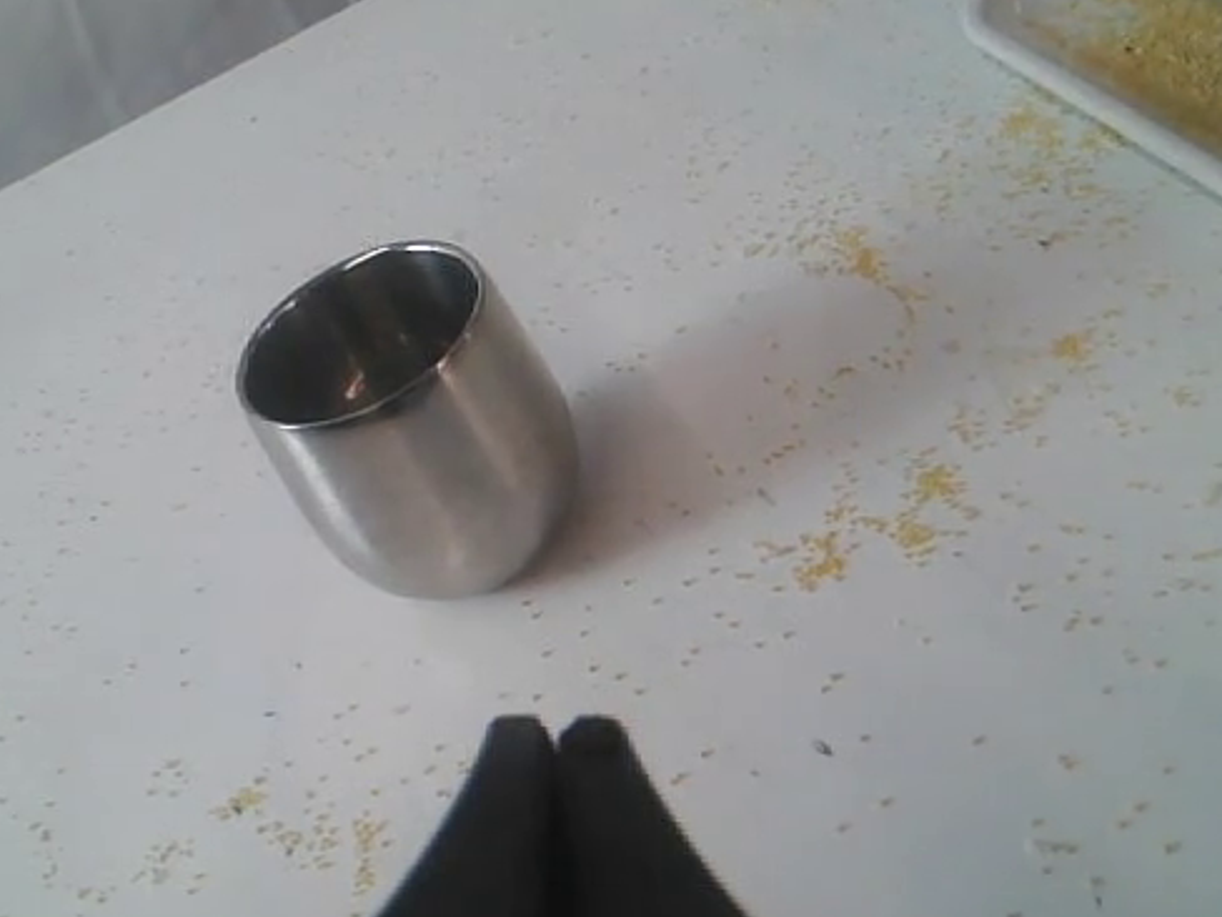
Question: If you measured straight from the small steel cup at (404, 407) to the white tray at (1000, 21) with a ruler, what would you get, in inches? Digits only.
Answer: 11.1

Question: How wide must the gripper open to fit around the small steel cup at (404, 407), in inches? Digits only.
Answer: 2.7

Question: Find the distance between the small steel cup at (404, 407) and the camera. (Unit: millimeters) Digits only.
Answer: 278

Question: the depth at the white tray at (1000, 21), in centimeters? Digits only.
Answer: 42.9

